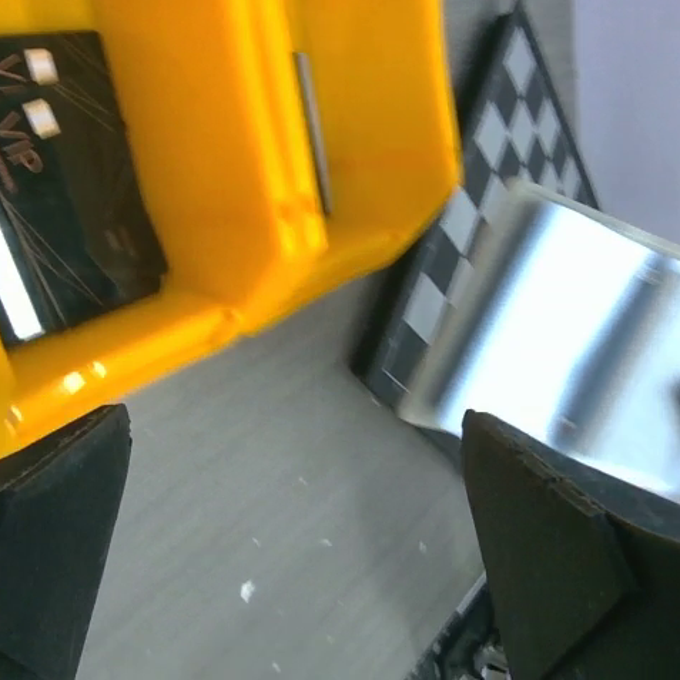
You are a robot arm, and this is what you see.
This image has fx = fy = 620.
- Within 50mm, is the end effector aimed at the black card located at <53, 63>?
- No
- I'd like the distance from the camera to the black card located at <53, 63>. In mm, please. Roughly is fine.
- 224mm
